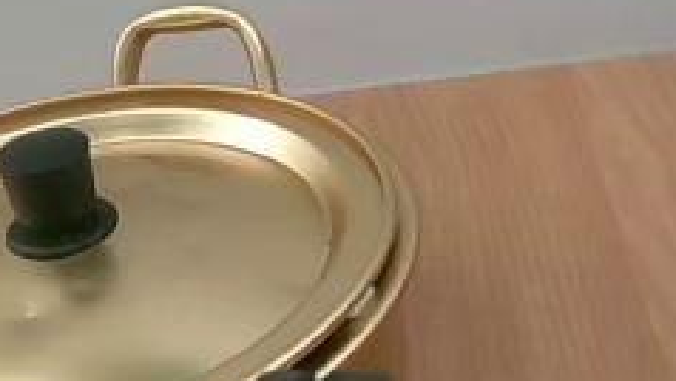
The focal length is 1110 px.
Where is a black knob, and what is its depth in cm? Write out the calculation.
Position in the image: (46, 172)
Endpoints: (29, 132), (70, 253)
Size in pixels = sqrt((70 - 29)^2 + (253 - 132)^2) = 128 px
Real size ≈ 3.2 cm
Depth = focal length * real size / size in pixels = 1110 * 3.2 / 128 = 27.8 cm
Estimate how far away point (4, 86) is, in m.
0.498
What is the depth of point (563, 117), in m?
0.460
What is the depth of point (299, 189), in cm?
30.2
